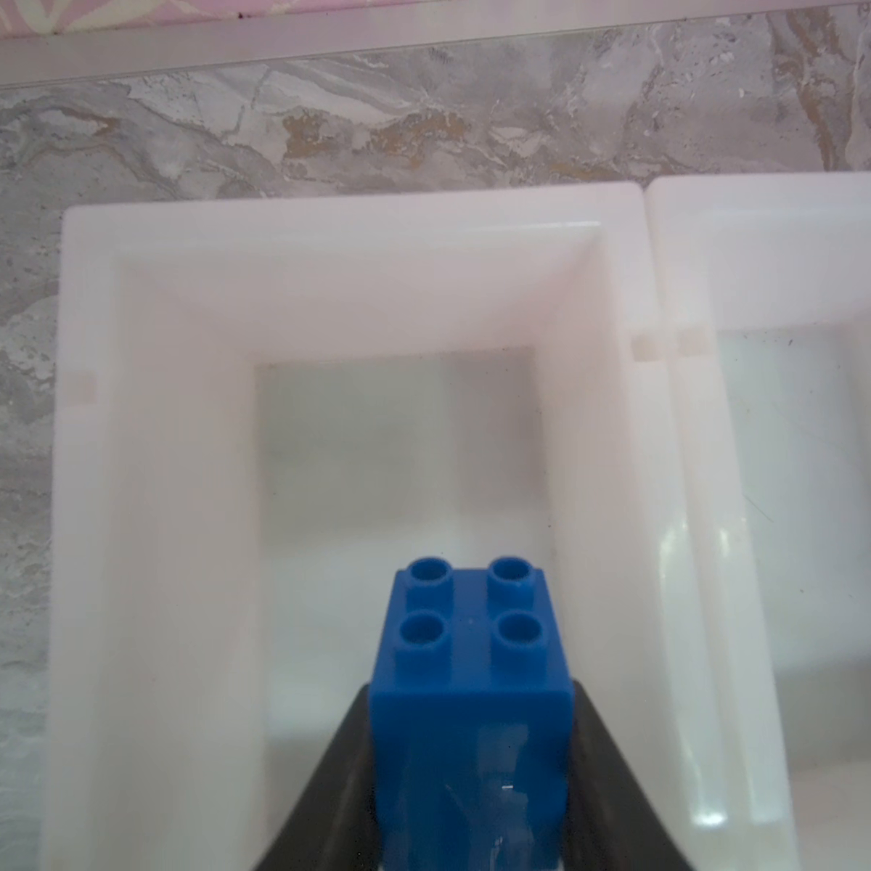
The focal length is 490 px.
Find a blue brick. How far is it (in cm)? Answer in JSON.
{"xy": [472, 663], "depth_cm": 7.8}
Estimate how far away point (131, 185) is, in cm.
18.1
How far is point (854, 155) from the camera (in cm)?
20.5
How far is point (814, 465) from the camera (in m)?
0.181
